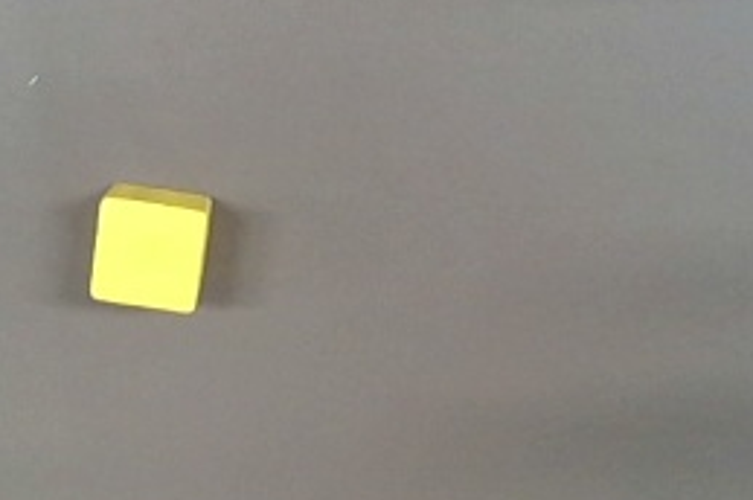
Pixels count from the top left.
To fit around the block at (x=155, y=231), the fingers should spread 5.0 centimeters.
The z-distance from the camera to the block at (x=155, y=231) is 52.3 centimeters.
